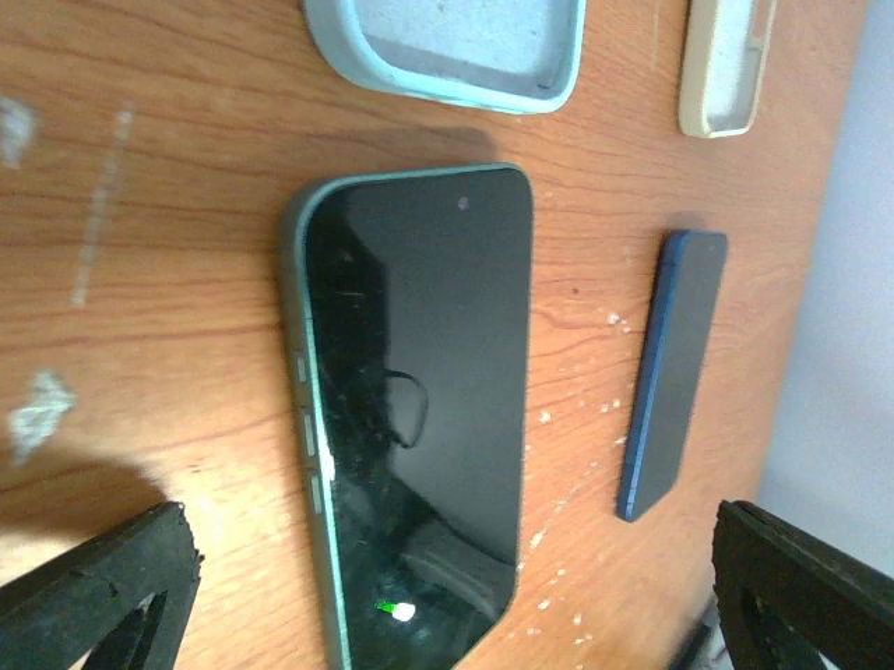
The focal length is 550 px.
Query: By how much, and which way, is the light-blue phone case located at (447, 56) off to the side of the gripper?
Result: 1 mm to the left
Query: What lateral offset separates the dark-screened phone located at (419, 405) from the gripper's fingertips?
Result: 7 mm to the left
Query: In the approach direction, what's the distance between the fingertips and the dark-screened phone located at (419, 405)?
Result: Around 36 mm
Query: How deep is the light-blue phone case located at (447, 56) relative to the fingertips, in the gripper's pointing direction?
Result: Around 61 mm
